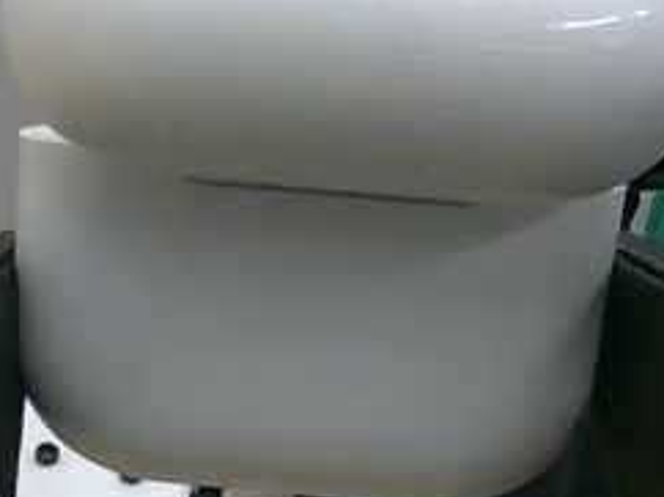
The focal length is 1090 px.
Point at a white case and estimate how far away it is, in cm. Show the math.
Position in the image: (319, 212)
Endpoints: (20, 165), (619, 217)
Apparent size = √((619 − 20)² + (217 − 165)²) = 601 px
True size ≈ 4.8 cm
Depth = focal length × true size ÷ apparent size = 1090 × 4.8 ÷ 601 = 8.7 cm
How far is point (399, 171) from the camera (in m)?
0.077
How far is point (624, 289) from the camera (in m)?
0.089
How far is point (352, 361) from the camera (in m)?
0.088
